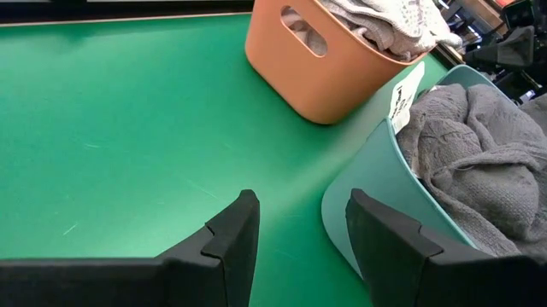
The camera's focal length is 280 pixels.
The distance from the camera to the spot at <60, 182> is 8 in.
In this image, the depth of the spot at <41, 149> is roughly 8 in.
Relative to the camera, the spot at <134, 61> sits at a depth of 11 in.
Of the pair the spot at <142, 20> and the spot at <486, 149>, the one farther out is the spot at <142, 20>.
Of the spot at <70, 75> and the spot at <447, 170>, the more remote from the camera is the spot at <70, 75>.
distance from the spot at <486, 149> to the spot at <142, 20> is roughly 14 in
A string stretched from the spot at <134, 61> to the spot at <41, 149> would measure 5 in.
